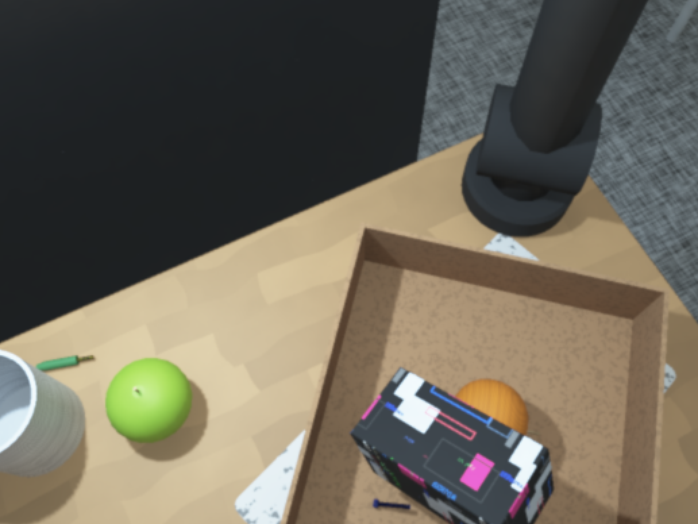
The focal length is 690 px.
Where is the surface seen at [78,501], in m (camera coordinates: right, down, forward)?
(-0.221, 0.196, 0.574)

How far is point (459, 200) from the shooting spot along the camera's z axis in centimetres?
67.7

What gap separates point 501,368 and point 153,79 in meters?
0.478

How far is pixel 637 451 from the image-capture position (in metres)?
0.543

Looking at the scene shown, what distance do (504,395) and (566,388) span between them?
0.310 ft

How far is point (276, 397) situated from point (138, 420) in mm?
118

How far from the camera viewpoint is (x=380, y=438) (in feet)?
1.569

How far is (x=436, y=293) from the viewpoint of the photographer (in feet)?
2.087

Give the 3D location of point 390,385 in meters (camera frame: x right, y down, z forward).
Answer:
(0.031, 0.090, 0.502)

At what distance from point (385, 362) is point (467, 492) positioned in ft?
0.615

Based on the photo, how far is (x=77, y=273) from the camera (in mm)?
1022

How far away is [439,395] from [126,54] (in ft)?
1.560

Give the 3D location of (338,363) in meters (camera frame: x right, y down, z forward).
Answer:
(-0.009, 0.090, 0.612)

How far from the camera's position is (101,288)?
109.2cm

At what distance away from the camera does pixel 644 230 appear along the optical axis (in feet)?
5.298

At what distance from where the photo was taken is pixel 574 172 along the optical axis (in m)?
0.562

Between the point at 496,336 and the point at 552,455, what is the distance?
0.362 ft

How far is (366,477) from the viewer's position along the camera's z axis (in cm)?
57.4
